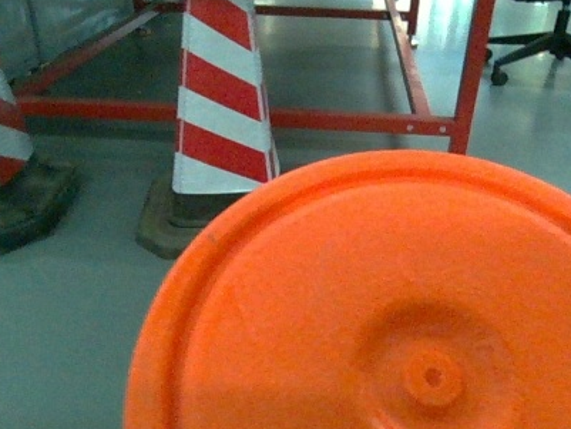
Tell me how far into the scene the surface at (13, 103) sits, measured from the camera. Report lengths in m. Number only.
1.257
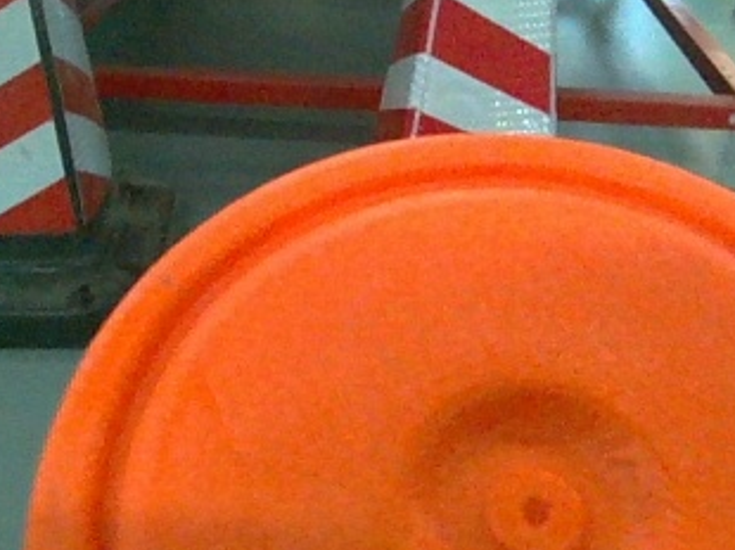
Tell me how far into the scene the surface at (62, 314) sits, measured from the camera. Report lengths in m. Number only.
1.044
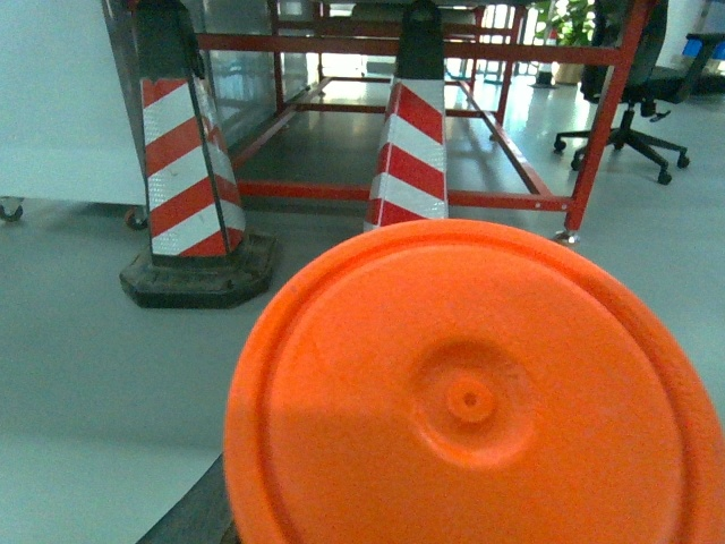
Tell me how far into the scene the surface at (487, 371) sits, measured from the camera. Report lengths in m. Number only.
0.079
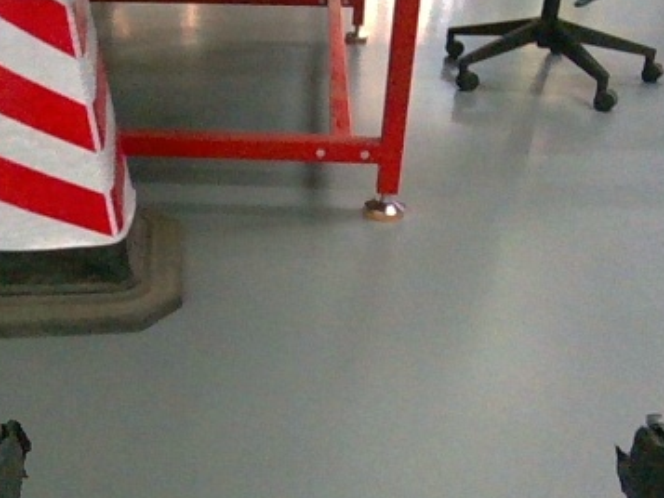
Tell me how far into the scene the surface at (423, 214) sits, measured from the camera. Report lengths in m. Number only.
1.506
